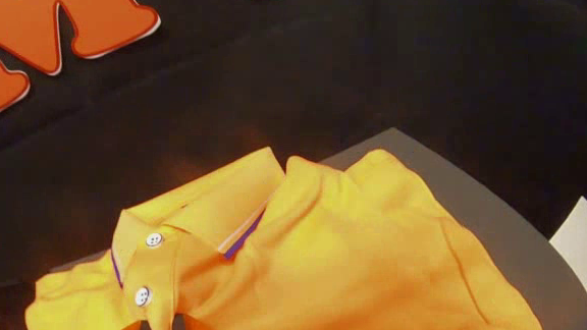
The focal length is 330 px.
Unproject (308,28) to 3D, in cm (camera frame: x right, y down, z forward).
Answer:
(4.9, -28.6, 57.7)

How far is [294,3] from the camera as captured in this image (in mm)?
545

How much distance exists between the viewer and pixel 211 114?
1.907ft

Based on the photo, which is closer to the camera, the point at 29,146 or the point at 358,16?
the point at 29,146

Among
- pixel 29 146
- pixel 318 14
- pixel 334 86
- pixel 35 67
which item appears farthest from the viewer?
pixel 334 86

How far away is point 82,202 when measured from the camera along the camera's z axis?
1.820 ft

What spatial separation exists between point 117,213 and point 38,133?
250 mm

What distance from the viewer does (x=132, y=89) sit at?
500 millimetres

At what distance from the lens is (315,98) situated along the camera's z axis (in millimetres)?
651

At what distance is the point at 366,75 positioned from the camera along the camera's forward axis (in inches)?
26.56

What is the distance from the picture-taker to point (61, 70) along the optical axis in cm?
42.8

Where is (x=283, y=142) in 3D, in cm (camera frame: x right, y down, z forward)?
(-1.8, -5.2, 67.0)

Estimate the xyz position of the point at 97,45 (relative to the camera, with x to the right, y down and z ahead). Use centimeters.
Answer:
(-29.2, -23.2, 43.7)

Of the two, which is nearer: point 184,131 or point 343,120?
point 184,131

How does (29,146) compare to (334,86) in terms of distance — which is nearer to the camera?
(29,146)

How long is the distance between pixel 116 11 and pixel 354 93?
47.9cm

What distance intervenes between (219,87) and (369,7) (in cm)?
37.3

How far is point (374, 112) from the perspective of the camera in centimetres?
72.8

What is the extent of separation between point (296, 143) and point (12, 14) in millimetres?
591

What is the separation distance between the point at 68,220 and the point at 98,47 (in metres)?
0.411

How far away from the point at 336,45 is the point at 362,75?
9.4cm

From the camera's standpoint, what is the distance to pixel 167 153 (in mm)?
582

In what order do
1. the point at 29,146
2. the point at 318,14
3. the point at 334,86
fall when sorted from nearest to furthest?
the point at 29,146 < the point at 318,14 < the point at 334,86
